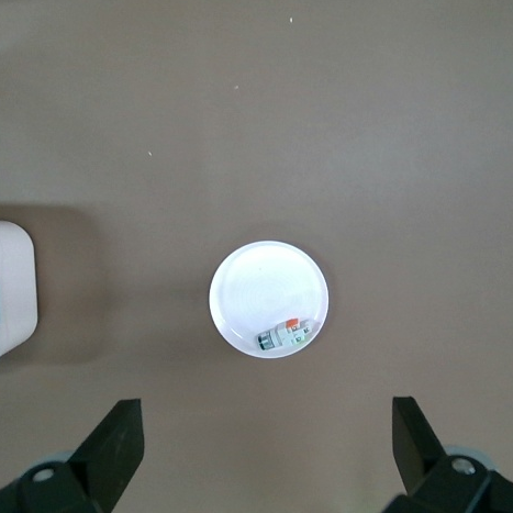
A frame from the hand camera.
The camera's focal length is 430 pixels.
Q: Tell me if the pink plate would slide into a 0.1 m opening without touching the sides. True or false?
A: false
Q: How far off is the pink plate from whoever took this picture in m? Tell me briefly.
A: I'd say 0.671 m.
